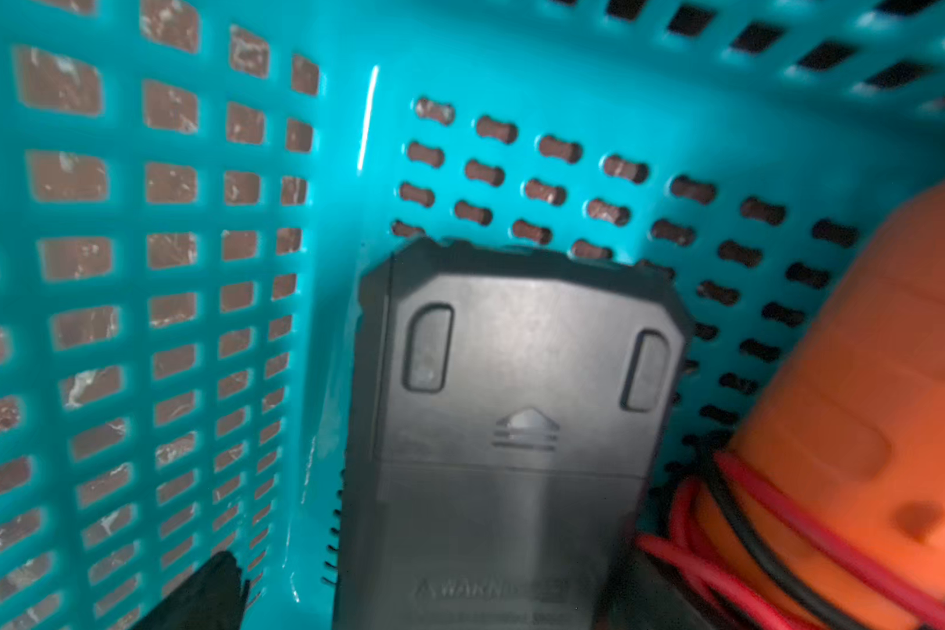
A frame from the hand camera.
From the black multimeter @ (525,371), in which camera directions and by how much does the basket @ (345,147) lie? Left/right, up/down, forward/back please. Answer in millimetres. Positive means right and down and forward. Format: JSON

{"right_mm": -40, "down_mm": -53, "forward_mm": 30}

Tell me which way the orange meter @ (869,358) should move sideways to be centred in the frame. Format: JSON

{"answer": "left"}

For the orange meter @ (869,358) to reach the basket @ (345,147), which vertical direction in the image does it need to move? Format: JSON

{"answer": "up"}

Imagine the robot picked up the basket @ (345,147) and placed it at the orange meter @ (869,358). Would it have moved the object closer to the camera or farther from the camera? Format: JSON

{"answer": "closer"}

